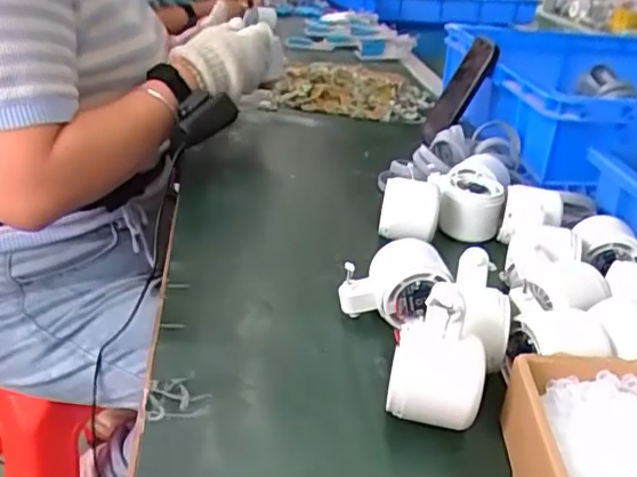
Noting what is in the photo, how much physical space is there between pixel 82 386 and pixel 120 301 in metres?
0.107

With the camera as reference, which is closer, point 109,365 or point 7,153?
point 7,153

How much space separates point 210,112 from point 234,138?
0.185m

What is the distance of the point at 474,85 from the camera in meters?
0.845

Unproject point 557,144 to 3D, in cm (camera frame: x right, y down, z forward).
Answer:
(26.4, -10.4, 70.5)

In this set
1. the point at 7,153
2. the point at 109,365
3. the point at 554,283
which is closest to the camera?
the point at 554,283

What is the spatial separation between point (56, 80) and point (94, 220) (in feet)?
0.648

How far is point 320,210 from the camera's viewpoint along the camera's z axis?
77.2 centimetres

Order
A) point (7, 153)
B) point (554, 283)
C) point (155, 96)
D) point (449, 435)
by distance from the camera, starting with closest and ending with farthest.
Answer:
point (449, 435) < point (554, 283) < point (7, 153) < point (155, 96)

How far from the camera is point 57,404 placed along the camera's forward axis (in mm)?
767

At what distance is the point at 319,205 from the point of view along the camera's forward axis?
771 mm

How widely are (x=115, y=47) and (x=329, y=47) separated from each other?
29.43 inches

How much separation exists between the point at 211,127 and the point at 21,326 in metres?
0.304

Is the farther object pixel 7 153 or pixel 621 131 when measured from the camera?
pixel 621 131

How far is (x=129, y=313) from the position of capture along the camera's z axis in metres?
0.720

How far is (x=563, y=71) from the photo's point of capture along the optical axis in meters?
1.080

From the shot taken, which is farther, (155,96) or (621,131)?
(621,131)

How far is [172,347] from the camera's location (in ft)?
1.452

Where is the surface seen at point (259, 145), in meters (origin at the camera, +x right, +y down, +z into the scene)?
(-0.074, -0.117, 0.806)

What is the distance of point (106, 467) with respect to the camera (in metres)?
0.883

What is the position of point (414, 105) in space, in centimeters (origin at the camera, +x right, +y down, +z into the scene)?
(15.9, -22.0, 105.6)

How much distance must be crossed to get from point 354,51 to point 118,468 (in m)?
0.982

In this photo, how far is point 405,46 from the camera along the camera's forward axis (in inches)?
58.32
